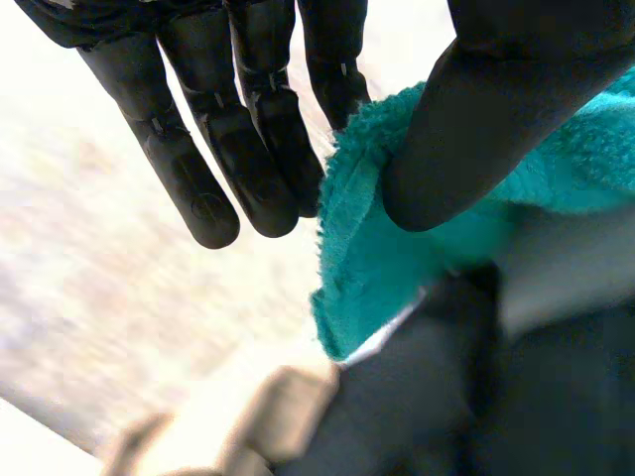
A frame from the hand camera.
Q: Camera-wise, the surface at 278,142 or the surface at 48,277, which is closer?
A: I'd say the surface at 278,142.
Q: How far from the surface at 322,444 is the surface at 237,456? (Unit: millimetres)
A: About 62 mm apart.
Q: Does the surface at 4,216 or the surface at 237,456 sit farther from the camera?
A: My answer is the surface at 4,216.
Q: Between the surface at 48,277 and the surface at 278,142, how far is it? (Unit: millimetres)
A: My estimate is 518 mm.
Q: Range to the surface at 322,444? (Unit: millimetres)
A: The surface at 322,444 sits about 277 mm away.
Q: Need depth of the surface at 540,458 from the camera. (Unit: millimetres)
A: That's 176 mm.
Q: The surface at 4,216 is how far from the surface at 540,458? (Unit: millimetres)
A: Approximately 620 mm.
